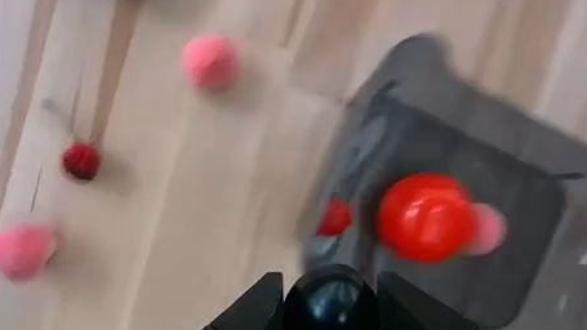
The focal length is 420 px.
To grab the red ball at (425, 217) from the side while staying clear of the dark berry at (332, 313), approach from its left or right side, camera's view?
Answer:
right
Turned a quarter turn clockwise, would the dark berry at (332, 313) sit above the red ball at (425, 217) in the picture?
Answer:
yes
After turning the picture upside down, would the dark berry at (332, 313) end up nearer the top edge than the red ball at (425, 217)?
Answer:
yes
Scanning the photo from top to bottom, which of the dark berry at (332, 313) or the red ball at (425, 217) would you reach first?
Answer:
the red ball
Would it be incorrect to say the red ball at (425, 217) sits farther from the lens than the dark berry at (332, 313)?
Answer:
no
